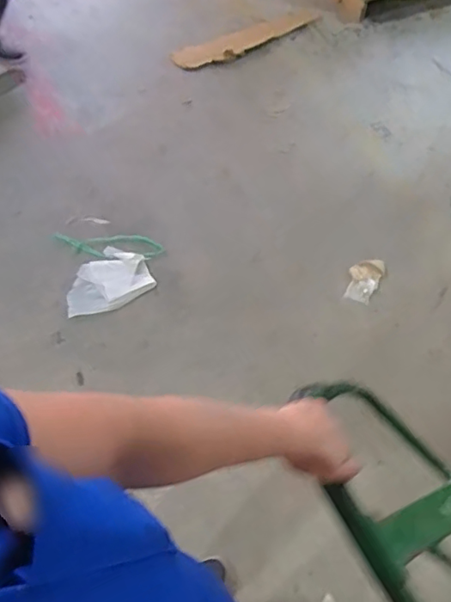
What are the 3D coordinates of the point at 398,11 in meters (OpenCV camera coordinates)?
(0.758, -1.266, 2.518)

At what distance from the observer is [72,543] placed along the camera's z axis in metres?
0.23

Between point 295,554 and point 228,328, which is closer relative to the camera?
point 295,554

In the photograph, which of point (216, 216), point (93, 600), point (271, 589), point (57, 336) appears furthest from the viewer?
point (216, 216)

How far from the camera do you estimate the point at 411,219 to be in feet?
6.07

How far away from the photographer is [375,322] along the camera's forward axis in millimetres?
1632

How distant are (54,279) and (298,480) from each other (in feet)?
2.94

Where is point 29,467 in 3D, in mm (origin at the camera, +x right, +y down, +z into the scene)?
(-91, 77, 249)

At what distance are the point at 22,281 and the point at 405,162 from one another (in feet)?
4.44

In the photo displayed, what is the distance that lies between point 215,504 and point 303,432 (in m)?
0.89

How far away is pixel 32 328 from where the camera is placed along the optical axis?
150.7 cm

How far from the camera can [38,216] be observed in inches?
67.95

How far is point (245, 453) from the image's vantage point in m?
0.51

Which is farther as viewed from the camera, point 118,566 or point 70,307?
point 70,307

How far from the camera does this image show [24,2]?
217.2cm

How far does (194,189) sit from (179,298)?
0.45 metres

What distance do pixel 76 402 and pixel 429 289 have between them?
1.53 metres

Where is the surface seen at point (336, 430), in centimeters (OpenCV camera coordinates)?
(12.1, 14.3, 59.9)

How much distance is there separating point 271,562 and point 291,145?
1406 mm

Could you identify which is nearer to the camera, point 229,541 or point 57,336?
point 229,541

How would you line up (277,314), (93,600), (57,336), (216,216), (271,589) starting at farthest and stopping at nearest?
(216,216), (277,314), (57,336), (271,589), (93,600)

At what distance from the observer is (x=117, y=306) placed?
1.61 meters

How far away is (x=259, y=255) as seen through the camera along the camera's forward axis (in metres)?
1.72
